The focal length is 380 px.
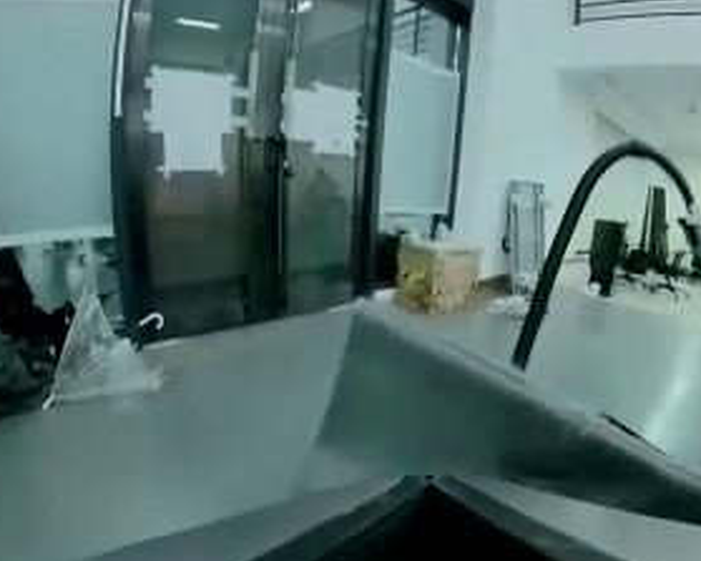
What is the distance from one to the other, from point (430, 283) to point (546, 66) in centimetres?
263.1

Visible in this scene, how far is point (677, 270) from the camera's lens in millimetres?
4901

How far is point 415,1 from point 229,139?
6.284 feet

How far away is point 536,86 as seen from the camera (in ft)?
10.494

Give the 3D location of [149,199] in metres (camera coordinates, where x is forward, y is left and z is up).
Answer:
(2.014, 1.110, 0.438)

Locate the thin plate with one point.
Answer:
[501, 403]

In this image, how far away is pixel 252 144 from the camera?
225.2 cm

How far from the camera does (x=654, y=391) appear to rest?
1656 mm

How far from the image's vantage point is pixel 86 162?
1.804 m

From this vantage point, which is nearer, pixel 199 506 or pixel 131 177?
pixel 199 506

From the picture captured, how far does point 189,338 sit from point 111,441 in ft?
3.205

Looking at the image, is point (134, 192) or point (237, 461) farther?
point (134, 192)

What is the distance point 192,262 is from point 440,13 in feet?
9.237

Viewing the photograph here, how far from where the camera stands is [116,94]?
5.652 ft

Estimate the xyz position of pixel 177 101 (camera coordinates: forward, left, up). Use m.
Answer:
(1.950, 0.970, 0.965)

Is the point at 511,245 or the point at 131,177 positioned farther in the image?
the point at 511,245

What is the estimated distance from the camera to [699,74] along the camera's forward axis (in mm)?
2440

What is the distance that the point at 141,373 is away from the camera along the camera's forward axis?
1.771 m
